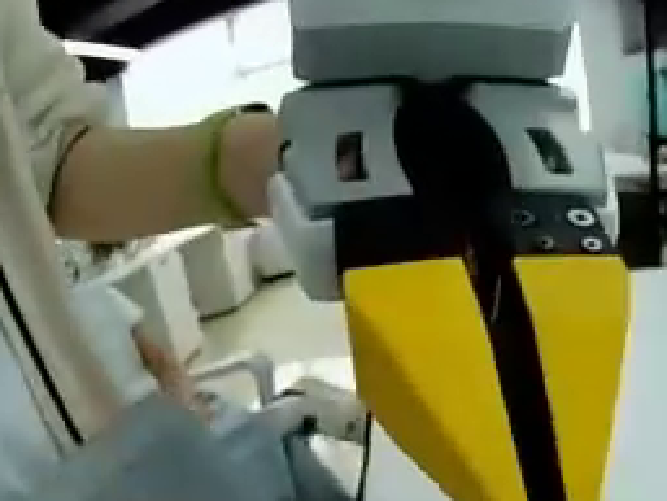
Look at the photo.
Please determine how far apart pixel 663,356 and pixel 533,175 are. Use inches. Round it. My estimate is 16 in.
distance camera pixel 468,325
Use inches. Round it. Roughly 4 in.
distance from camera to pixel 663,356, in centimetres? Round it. The depth is 43 cm.
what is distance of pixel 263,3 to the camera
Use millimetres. Somewhere near 4136 mm.
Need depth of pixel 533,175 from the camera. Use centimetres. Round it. Looks like 12 cm.
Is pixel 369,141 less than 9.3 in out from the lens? Yes.
